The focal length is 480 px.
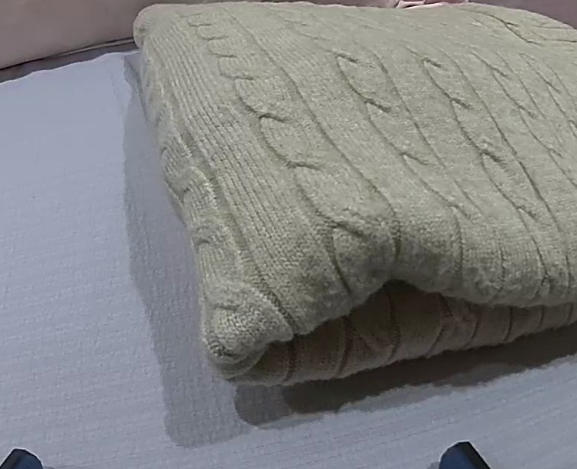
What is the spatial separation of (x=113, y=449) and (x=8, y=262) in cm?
7.7

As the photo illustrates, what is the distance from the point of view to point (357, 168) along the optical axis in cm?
10.2

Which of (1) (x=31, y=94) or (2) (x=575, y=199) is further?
(1) (x=31, y=94)

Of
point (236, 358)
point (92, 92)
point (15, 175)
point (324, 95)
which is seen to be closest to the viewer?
point (236, 358)

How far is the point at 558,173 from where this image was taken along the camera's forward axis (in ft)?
0.418

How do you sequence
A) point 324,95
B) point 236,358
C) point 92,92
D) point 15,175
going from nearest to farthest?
point 236,358 → point 324,95 → point 15,175 → point 92,92

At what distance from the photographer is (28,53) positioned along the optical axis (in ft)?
0.841

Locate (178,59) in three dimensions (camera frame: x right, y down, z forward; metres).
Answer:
(-0.032, -0.055, 0.138)

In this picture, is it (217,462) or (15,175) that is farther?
(15,175)

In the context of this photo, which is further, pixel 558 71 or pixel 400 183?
pixel 558 71

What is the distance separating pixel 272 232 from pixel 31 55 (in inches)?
10.16

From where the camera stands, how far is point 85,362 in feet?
0.373

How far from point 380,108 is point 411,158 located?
0.018m

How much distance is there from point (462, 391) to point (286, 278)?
0.064m

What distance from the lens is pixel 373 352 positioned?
0.106 metres

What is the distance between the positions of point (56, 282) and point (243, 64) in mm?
84

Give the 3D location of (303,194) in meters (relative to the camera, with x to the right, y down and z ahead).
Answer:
(0.003, -0.008, 0.094)

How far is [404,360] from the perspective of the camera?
0.123 metres

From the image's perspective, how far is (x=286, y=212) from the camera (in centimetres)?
9.2

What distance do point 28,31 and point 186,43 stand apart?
6.94 inches

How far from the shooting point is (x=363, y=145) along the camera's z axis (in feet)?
0.356

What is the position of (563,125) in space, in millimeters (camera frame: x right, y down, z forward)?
(99, -44, 149)

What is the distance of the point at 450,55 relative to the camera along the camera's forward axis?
147mm
